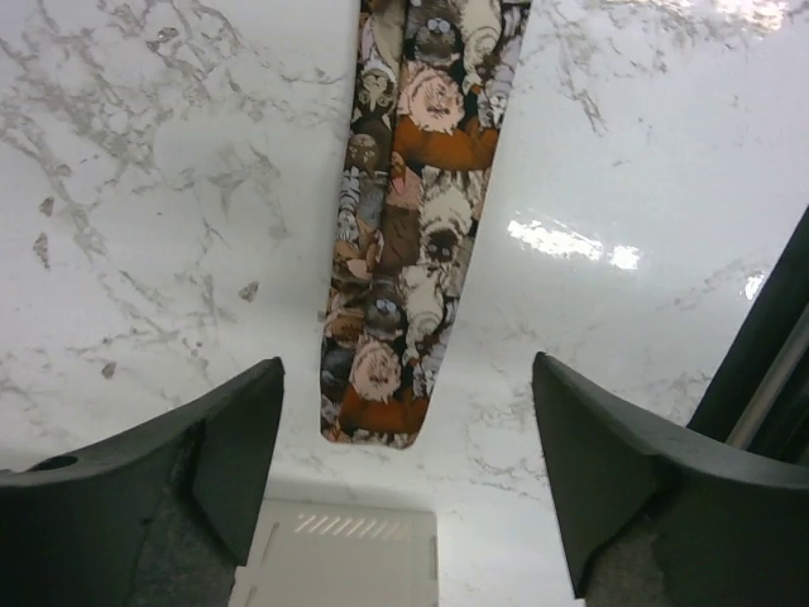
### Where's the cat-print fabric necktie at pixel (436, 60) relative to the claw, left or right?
Should be right.

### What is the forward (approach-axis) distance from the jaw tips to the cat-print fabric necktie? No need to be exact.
About 4 inches along the axis.

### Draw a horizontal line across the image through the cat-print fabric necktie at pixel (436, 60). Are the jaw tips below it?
Yes.

